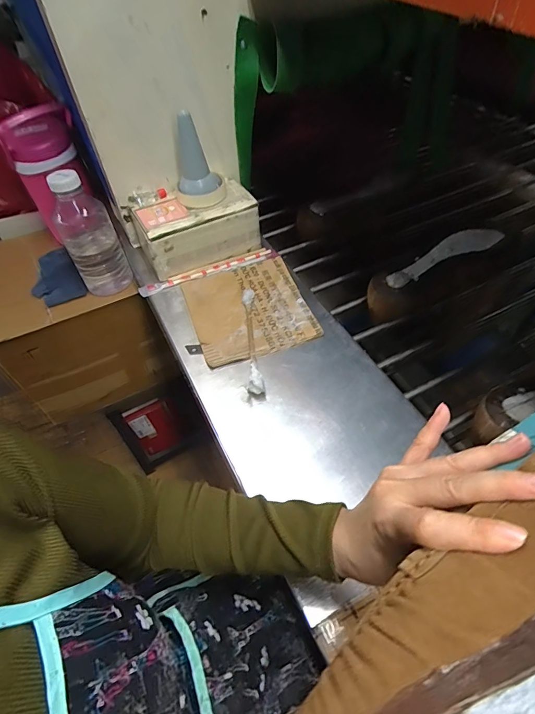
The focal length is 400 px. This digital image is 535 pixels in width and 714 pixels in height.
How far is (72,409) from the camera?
3.065 ft

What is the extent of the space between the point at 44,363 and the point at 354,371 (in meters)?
0.632

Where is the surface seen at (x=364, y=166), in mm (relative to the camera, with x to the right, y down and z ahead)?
(216, -423, 892)

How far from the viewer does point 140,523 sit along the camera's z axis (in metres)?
0.331

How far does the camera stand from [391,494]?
251mm

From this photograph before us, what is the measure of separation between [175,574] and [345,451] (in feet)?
0.745

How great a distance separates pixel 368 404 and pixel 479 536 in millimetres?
323

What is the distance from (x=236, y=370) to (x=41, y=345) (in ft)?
1.505

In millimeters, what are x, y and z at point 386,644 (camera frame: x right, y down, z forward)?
(53, 128, 178)

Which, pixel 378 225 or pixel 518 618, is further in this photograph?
pixel 378 225

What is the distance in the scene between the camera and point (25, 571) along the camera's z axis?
7.62 inches

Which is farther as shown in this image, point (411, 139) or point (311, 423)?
point (411, 139)

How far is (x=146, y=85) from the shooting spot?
59.7 cm

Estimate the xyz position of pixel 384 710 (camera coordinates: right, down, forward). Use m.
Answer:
(0.047, 0.143, 0.162)

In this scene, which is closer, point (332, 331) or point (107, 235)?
point (332, 331)

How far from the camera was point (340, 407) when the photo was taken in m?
0.512

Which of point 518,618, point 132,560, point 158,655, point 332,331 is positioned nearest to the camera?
point 518,618

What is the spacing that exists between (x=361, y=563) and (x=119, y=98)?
674 mm

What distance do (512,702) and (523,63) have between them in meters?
1.255

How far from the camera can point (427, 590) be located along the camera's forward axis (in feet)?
0.627

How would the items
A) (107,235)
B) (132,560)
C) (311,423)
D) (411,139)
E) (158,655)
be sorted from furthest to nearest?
(411,139) > (107,235) > (311,423) > (132,560) > (158,655)

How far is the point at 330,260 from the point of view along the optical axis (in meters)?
0.776

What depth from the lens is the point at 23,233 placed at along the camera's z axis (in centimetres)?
96.1
